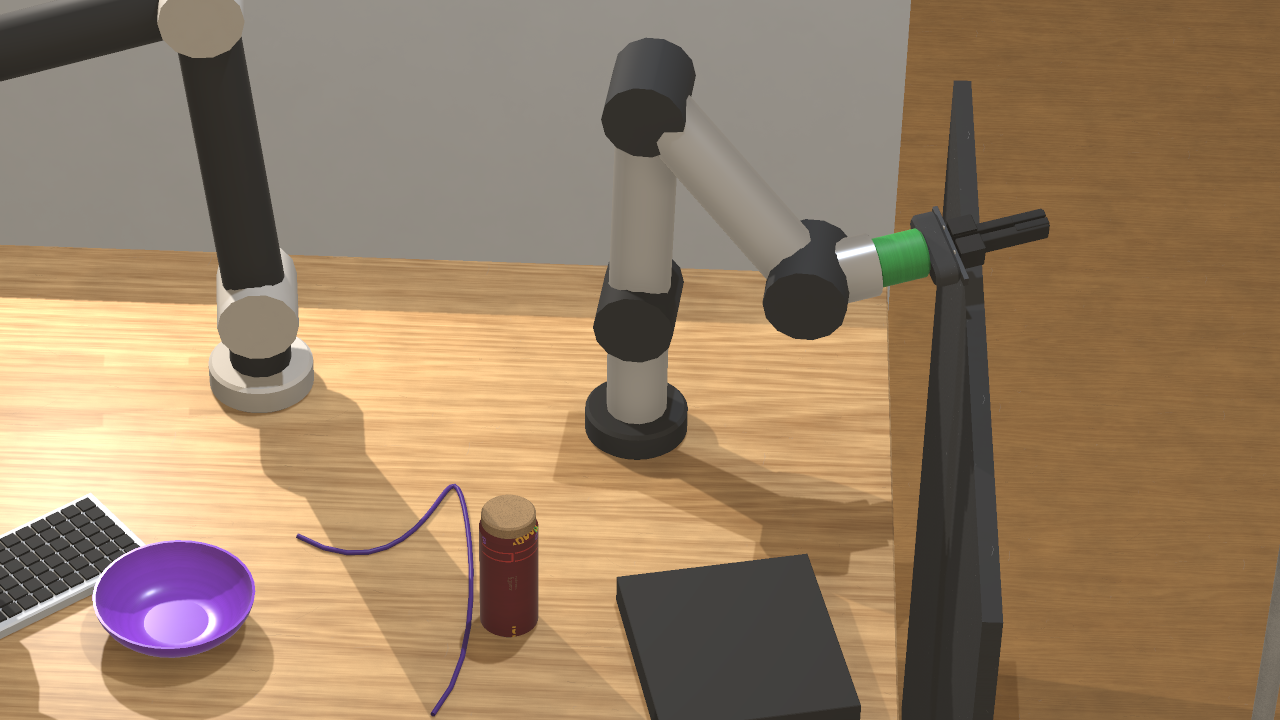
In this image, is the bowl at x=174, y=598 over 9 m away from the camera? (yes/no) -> No
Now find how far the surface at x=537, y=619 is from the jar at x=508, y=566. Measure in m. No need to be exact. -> Around 0.1 m
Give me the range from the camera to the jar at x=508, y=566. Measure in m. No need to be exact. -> Around 3.9 m
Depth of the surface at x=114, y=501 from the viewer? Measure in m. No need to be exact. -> Around 4.2 m
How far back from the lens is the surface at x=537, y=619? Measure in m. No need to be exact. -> Around 4.0 m
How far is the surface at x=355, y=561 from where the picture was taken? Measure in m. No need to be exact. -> Around 4.1 m
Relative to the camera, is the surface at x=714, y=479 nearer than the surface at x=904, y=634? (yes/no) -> Yes
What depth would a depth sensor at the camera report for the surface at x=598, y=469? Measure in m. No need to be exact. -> Around 4.2 m
